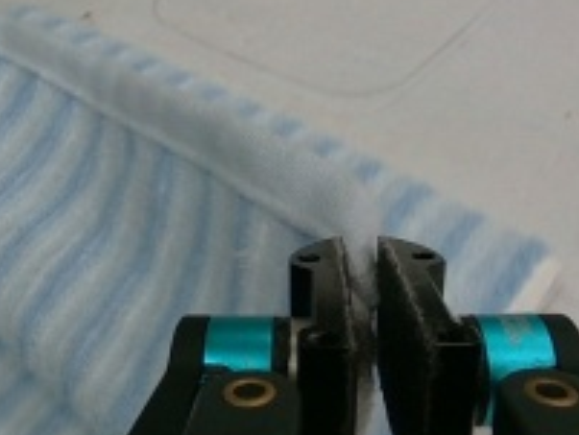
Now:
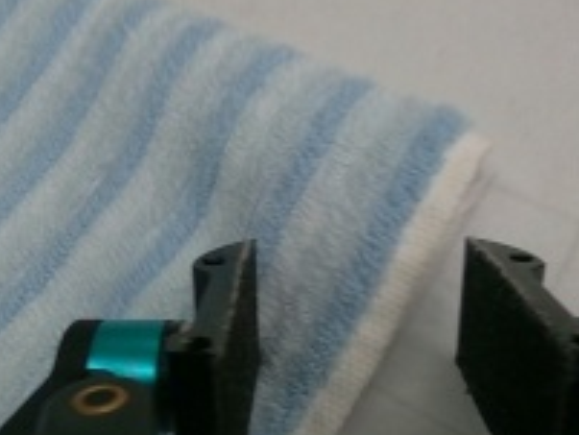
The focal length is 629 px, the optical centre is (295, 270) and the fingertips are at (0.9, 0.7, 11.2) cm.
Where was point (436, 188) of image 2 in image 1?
[525, 291]
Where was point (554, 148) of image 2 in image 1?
out of view
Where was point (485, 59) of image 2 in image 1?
[562, 205]
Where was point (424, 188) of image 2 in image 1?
[518, 289]
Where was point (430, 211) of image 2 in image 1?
[521, 304]
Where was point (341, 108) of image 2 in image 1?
[465, 232]
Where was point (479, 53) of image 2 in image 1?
[559, 201]
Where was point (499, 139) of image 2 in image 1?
[569, 264]
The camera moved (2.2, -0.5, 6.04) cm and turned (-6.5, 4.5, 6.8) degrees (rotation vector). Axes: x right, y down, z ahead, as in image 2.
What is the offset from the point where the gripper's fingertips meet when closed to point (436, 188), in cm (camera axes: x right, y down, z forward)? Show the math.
Match in image 1: (525, 291)
Lens distortion: small
Without the rotation = (525, 291) rotated by (6.5, -4.5, -6.8) degrees = (468, 196)
Parallax in x = 468 − 436 = 32 px
Pixels from centre = 468 − 295 = 173 px
Depth = (focal length × move right − pixels from centre × move ahead) / parallax = (629 × 2.2 − 173 × 6.04) / 32 = (1383.8 − 1044.92) / 32 = 338.88 / 32 = 10.6 cm
Right of the camera = (x − centre x) × depth / focal length = (436 − 295) × 10.6 / 629 = 2.4 cm
Down from the camera = (y − centre y) × depth / focal length = (188 − 270) × 10.6 / 629 = -1.4 cm
From the fingertips = (right, down, depth) − fingertips = (2.4, -1.4, 10.6) − (0.9, 0.7, 11.2) = (1.5, -2.1, -0.6) cm
Is that point where the fingertips would close? no
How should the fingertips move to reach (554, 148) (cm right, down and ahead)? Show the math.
Match in image 1: out of view, so can't triangulate
Estimated depth ≈ 12.8 cm
Right of the camera = (x − centre x) × depth / focal length = (554 − 295) × 12.8 / 629 = 5.3 cm
Down from the camera = (y − centre y) × depth / focal length = (148 − 270) × 12.8 / 629 = -2.5 cm
From the fingertips = (right, down, depth) − fingertips = (5.3, -2.5, 12.8) − (0.9, 0.7, 11.2) = (4.4, -3.2, 1.6) cm
Is that point where the fingertips would close? no
